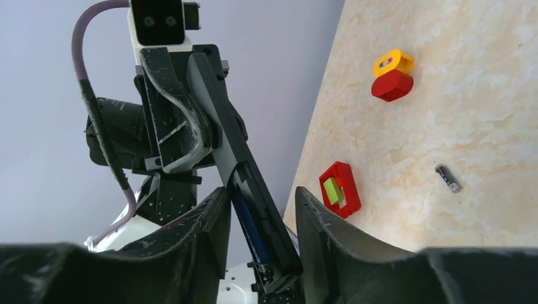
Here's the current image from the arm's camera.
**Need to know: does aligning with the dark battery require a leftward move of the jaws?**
no

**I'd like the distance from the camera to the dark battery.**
roughly 36.1 centimeters

